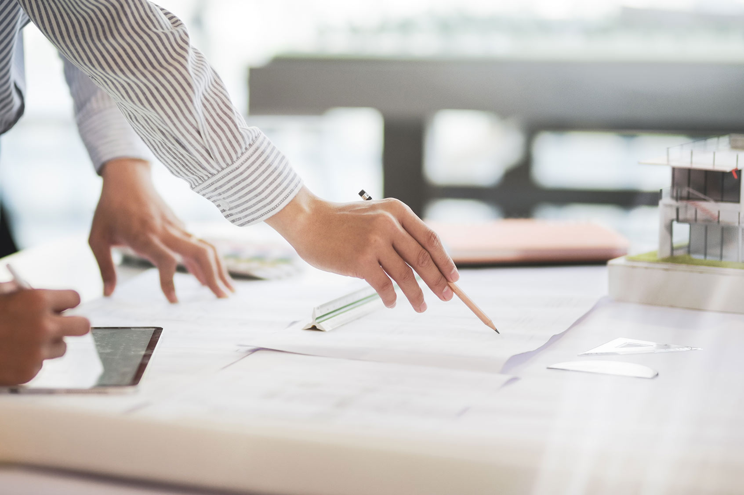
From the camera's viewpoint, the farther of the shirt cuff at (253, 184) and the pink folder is the pink folder.
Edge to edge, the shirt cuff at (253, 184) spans six centimetres.
